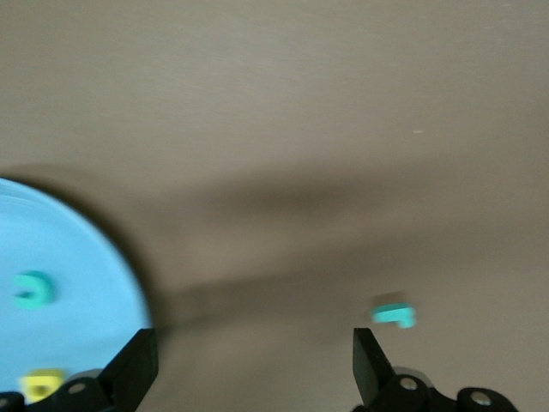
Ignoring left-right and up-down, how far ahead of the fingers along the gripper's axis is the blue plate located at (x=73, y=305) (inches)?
2.2 inches
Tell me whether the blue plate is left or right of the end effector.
left
